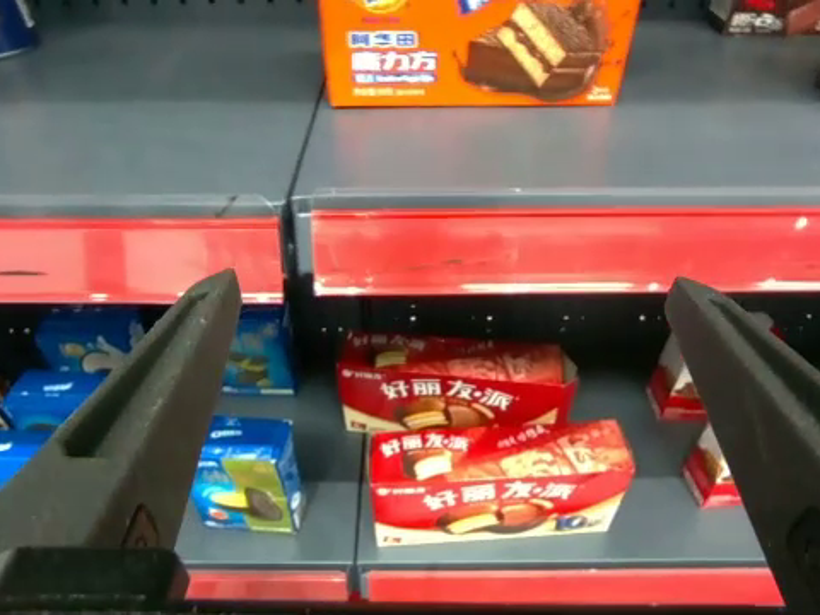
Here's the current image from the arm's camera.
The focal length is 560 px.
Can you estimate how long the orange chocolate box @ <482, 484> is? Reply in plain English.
Tip to tip, the orange chocolate box @ <482, 484> measures about 21.1 cm.
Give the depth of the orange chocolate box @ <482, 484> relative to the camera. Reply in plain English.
From the lens, the orange chocolate box @ <482, 484> is about 44.5 cm away.
